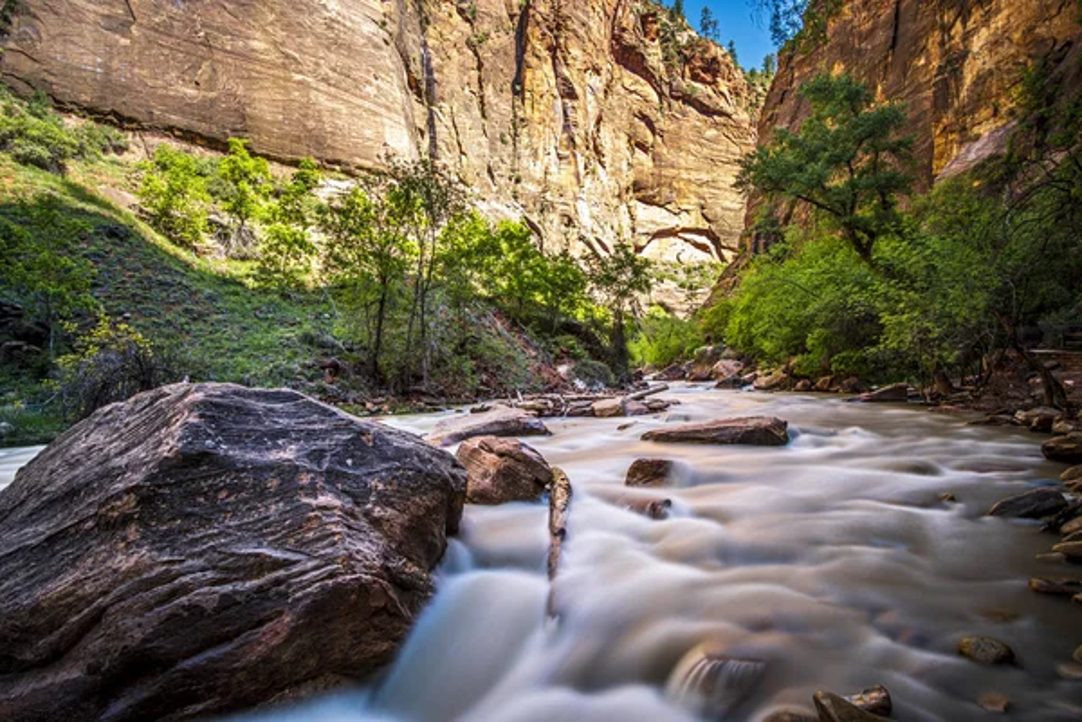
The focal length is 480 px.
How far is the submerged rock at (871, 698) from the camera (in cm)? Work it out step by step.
Opposite edges: (845, 696), (891, 713)
True size ≈ 19.7 cm
Size in pixels = √((891 - 845)² + (713 - 696)²) = 49 px
Distance from the camera = focal length × true size / size in pixels = 480 × 19.7 / 49 = 193.0 cm
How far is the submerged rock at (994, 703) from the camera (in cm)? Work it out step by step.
Opposite edges: (977, 700), (1011, 704)
True size ≈ 13.6 cm
Size in pixels = √((1011 - 977)² + (704 - 700)²) = 34 px
Distance from the camera = focal length × true size / size in pixels = 480 × 13.6 / 34 = 192.0 cm
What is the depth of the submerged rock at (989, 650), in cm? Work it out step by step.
Opposite edges: (956, 646), (1015, 654)
True size ≈ 26.6 cm
Size in pixels = √((1015 - 956)² + (654 - 646)²) = 60 px
Distance from the camera = focal length × true size / size in pixels = 480 × 26.6 / 60 = 212.8 cm
